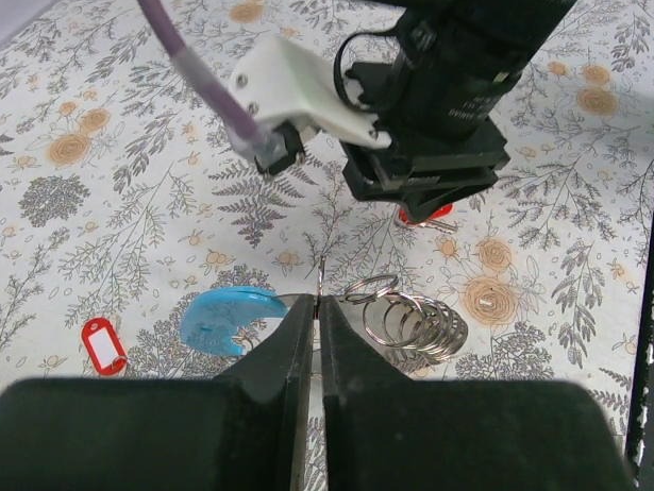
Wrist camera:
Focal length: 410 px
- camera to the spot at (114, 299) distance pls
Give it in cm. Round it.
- 32 centimeters
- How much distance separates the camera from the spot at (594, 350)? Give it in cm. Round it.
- 30 centimeters
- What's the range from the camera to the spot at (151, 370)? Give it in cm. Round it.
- 30 centimeters
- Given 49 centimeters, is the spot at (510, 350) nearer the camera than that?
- yes
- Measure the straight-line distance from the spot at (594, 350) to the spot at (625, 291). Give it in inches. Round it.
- 2 inches
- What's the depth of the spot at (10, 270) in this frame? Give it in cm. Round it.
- 34 centimeters
